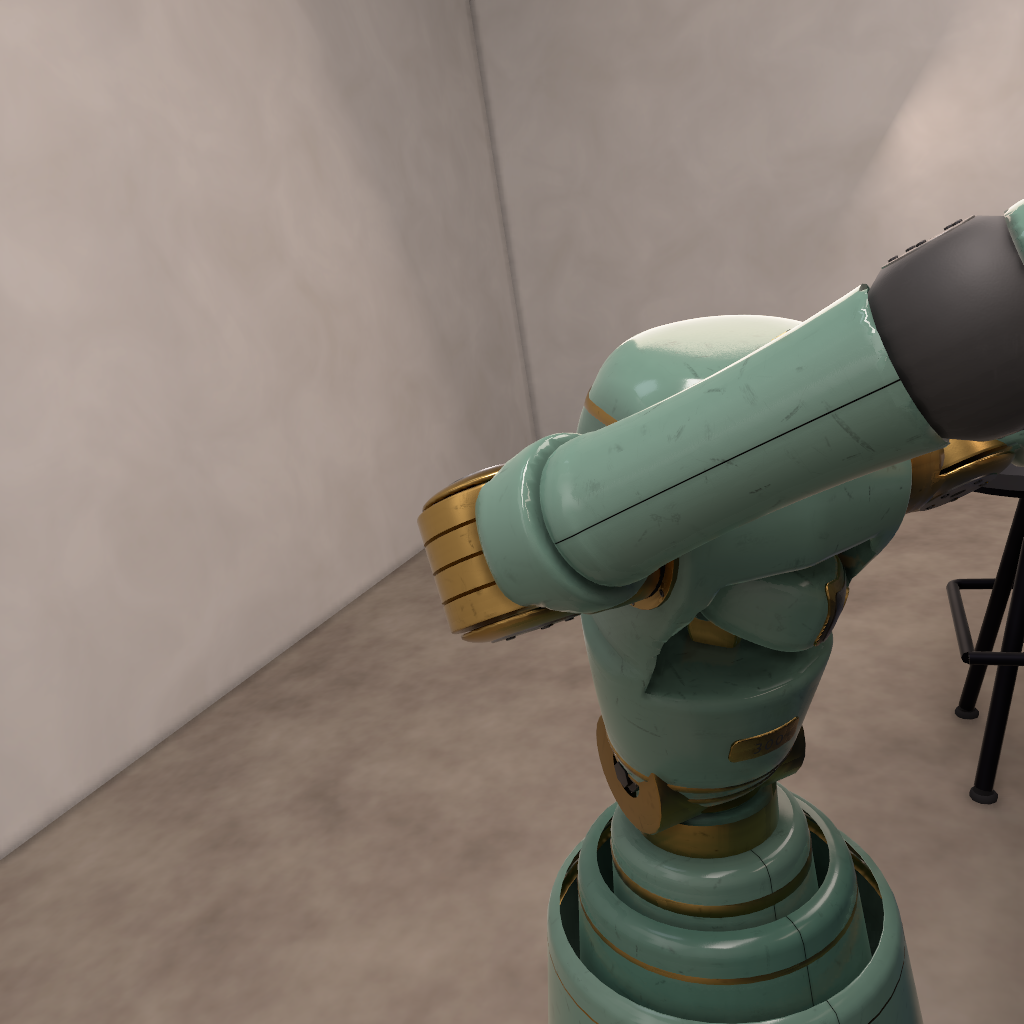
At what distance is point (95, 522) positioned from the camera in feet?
6.963

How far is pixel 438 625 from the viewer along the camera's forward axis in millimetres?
2769

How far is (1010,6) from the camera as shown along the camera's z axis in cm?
350.8

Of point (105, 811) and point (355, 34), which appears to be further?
point (355, 34)

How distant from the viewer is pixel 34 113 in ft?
6.608

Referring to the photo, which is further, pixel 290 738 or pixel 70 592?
pixel 290 738

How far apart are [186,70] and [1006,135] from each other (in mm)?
3305

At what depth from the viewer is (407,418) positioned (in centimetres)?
355.5

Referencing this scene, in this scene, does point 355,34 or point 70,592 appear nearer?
point 70,592

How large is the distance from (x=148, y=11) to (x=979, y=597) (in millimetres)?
2813

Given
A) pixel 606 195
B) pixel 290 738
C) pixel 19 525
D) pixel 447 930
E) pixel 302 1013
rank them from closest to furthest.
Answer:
pixel 302 1013 < pixel 447 930 < pixel 19 525 < pixel 290 738 < pixel 606 195

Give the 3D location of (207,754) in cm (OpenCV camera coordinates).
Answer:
(-78.1, 62.2, 217.5)

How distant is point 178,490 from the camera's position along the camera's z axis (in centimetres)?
237.8

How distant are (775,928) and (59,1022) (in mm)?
1301

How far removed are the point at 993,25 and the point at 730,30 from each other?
1085 millimetres

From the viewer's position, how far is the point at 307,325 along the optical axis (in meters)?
2.953

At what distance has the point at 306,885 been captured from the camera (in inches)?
63.53

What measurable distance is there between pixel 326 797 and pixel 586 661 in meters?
0.798

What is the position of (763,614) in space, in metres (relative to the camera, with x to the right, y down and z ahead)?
(0.168, 0.068, 0.566)

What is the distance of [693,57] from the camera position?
399.7cm

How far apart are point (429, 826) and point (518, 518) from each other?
1457 mm

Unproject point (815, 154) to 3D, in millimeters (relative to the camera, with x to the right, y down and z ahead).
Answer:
(1407, -1657, 3931)

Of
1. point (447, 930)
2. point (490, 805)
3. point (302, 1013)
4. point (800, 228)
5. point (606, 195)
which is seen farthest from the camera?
point (606, 195)
